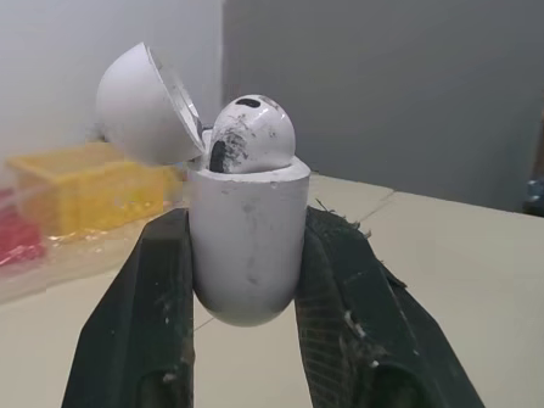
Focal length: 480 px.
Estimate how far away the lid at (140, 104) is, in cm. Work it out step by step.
True size ≈ 1.9 cm
Edges: (118, 59), (170, 163)
Size in pixels = sqrt((170 - 118)^2 + (163 - 59)^2) = 116 px
Depth = focal length * true size / size in pixels = 480 * 1.9 / 116 = 7.9 cm
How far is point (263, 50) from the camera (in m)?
0.871
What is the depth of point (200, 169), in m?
0.079
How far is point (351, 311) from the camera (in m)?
0.064
